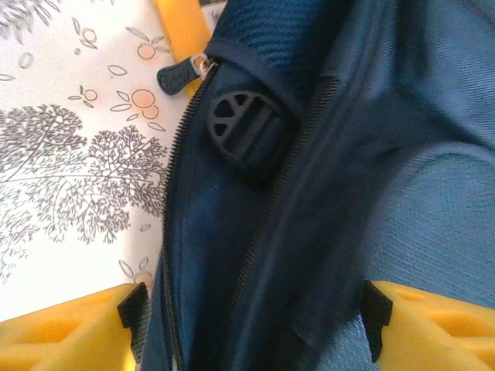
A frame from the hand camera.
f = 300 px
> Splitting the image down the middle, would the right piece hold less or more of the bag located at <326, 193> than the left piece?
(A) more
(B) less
(A)
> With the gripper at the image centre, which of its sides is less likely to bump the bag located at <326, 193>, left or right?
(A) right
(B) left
(B)
